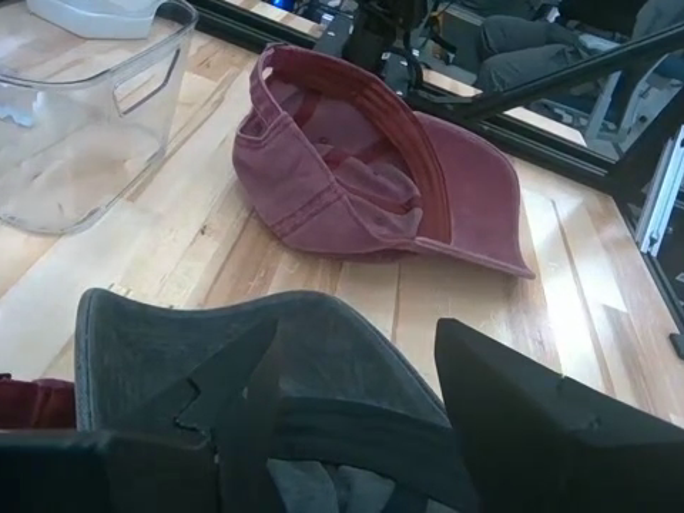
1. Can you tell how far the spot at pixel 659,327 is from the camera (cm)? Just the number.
43.3
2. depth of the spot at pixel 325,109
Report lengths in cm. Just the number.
42.9
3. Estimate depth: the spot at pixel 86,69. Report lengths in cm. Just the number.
42.0
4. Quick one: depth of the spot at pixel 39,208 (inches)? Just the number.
10.7
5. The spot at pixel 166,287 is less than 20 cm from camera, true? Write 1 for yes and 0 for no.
0
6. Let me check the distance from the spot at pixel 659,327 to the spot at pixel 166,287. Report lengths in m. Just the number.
0.430
